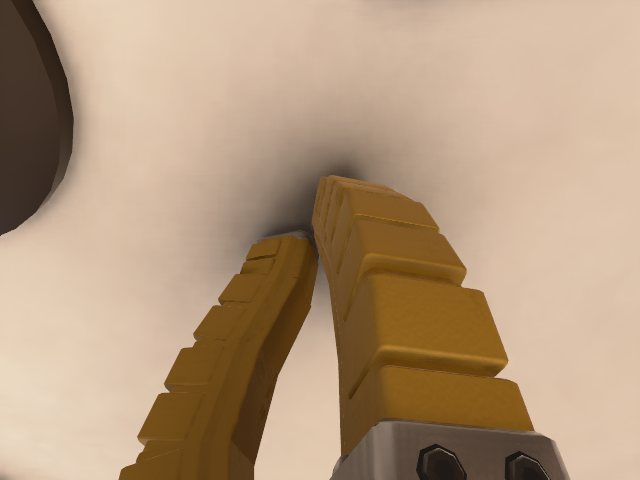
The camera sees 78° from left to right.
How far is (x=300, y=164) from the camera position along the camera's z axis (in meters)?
0.129

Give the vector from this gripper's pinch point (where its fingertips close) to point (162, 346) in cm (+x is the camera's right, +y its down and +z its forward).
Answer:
(-7.5, 4.8, 3.9)

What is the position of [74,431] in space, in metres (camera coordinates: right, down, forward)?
(-0.138, 0.108, 0.221)

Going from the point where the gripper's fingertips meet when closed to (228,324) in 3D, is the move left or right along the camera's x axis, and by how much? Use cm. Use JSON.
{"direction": "left", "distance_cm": 2.9}

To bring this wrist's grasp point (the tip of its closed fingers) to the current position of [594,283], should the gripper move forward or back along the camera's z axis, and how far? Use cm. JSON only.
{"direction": "forward", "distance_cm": 2.3}

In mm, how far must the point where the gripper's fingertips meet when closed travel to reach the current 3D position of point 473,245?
57

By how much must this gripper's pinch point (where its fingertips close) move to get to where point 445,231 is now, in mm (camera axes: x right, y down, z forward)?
(44, -4, 5)

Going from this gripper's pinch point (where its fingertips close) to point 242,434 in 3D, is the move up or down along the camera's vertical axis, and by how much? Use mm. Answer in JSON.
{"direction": "down", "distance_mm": 44}

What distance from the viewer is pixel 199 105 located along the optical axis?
117 millimetres

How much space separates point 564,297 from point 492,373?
14.5 centimetres

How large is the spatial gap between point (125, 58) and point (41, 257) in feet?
0.283

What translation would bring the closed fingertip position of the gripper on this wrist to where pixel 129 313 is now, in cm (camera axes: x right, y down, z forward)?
(-8.4, 3.1, 2.6)

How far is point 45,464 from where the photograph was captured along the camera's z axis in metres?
0.243

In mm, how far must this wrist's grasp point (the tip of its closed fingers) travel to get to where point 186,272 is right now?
58

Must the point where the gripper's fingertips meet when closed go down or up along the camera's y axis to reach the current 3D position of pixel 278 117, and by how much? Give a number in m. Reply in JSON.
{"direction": "up", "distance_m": 0.038}

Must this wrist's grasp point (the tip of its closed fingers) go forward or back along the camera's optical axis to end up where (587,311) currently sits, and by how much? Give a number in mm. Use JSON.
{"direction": "forward", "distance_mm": 33}

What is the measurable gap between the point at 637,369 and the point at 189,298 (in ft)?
0.732

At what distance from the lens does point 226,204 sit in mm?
137

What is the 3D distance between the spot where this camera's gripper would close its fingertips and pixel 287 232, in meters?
0.016

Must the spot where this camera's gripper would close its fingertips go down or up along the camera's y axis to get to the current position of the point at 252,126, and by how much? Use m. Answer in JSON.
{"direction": "up", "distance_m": 0.035}
